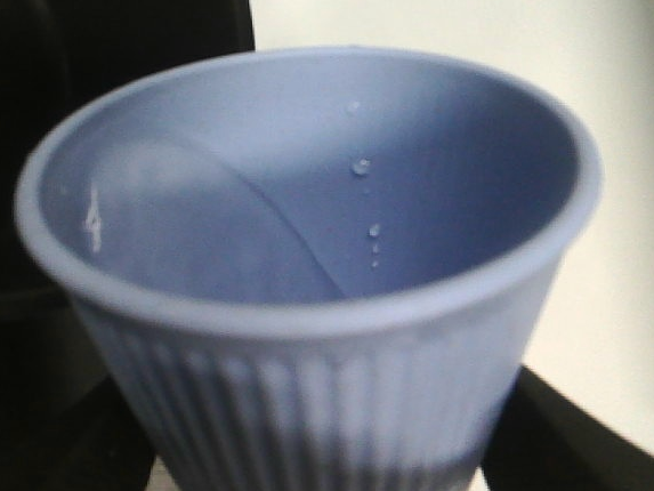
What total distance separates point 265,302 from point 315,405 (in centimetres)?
6.9

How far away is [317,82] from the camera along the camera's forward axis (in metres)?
0.117

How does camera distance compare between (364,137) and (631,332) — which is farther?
(631,332)

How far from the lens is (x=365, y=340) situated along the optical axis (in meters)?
0.056

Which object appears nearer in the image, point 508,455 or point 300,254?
point 508,455

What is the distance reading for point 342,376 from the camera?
0.192ft

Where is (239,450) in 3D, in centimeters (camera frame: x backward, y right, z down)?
(-7.0, -1.1, 2.6)

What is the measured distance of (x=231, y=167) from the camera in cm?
11.4

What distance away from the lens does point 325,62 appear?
117 millimetres

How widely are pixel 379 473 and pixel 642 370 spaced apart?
0.979 ft

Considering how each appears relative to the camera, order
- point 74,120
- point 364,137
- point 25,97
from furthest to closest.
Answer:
point 25,97 > point 364,137 > point 74,120

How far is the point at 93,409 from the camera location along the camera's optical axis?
8.9 centimetres

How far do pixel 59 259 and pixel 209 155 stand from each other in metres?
0.050

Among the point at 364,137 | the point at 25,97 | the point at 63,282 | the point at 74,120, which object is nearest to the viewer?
the point at 63,282

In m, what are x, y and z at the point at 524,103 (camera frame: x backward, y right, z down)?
(-0.094, 0.033, -0.024)

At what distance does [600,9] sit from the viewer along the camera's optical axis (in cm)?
30.5

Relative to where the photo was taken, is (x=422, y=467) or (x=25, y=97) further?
(x=25, y=97)

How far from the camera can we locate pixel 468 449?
84 millimetres

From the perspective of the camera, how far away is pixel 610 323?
320 mm

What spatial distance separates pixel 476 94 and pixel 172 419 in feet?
0.247

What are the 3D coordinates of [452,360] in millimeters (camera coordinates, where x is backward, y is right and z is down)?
(-63, 14, 13)

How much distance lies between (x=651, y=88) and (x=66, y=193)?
311mm

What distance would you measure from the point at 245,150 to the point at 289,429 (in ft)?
0.215
